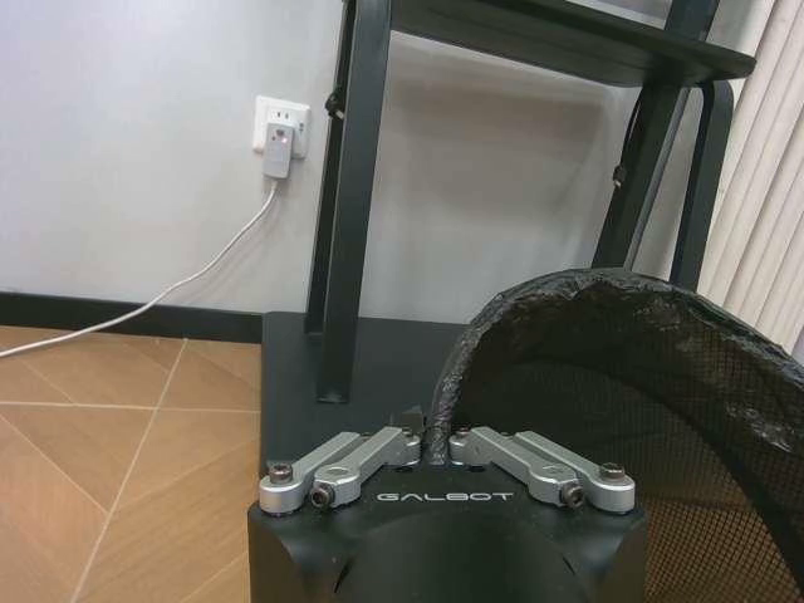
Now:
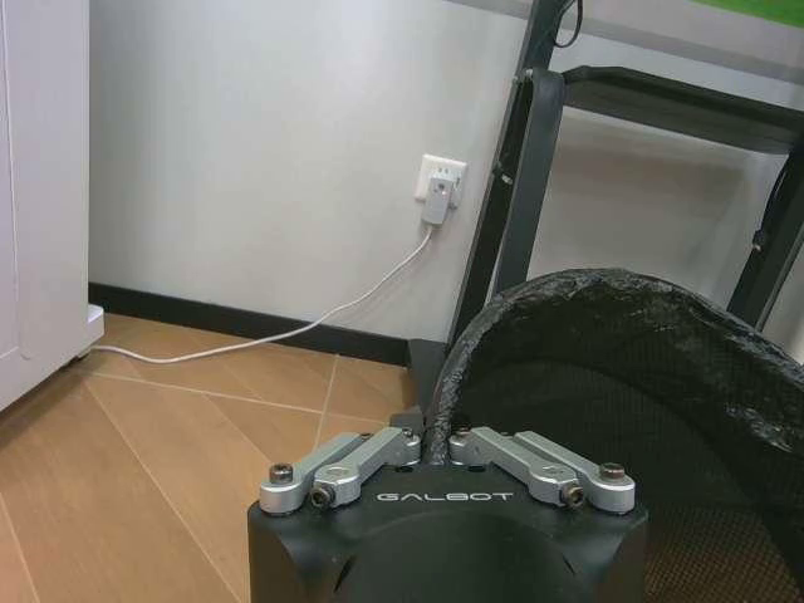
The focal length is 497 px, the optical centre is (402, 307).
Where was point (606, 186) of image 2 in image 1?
[466, 127]
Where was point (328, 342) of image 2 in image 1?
[172, 324]
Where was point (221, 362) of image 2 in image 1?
[27, 362]
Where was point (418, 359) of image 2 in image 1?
[276, 335]
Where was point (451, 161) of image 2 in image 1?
[291, 103]
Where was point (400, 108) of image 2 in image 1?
[220, 40]
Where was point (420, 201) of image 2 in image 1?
[259, 152]
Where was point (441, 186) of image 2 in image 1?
[280, 132]
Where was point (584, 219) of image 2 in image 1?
[447, 164]
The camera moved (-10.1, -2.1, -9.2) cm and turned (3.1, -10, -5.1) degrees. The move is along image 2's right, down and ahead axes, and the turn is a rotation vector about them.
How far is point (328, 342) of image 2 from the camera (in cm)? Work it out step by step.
In image 1: (172, 324)
Lens distortion: small
Corrected for the turn = (172, 324) rotated by (-3.1, 10, 5.1) degrees = (268, 334)
Disparity in x = 268 - 328 = -60 px
Pixels from centre = 268 - 402 = -134 px
Depth = (focal length * move right - pixels from centre * move ahead) / disparity = (497 * (-10.1) - (-134) * (-9.2)) / (-60) = (-5019.7 - 1232.8) / (-60) = -6252.5 / (-60) = 104.2 cm
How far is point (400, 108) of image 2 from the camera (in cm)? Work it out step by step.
In image 1: (220, 40)
Lens distortion: small
Corrected for the turn = (220, 40) rotated by (-3.1, 10, 5.1) degrees = (338, 74)
Disparity in x = 338 - 400 = -62 px
Pixels from centre = 338 - 402 = -64 px
Depth = (focal length * move right - pixels from centre * move ahead) / disparity = (497 * (-10.1) - (-64) * (-9.2)) / (-62) = (-5019.7 - 588.8) / (-62) = -5608.5 / (-62) = 90.5 cm
